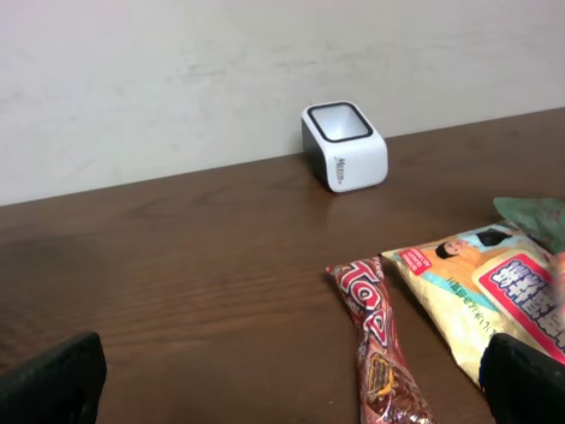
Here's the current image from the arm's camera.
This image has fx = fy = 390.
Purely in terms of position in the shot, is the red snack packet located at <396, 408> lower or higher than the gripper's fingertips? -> In the shot, the red snack packet located at <396, 408> appears lower than the gripper's fingertips.
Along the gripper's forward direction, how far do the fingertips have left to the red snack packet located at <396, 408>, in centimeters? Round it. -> Estimated 9 centimeters.
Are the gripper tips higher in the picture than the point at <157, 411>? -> Yes.
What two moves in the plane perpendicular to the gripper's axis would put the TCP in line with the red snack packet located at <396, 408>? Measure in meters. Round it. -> Shift 0.06 meters right and 0.14 meters down.
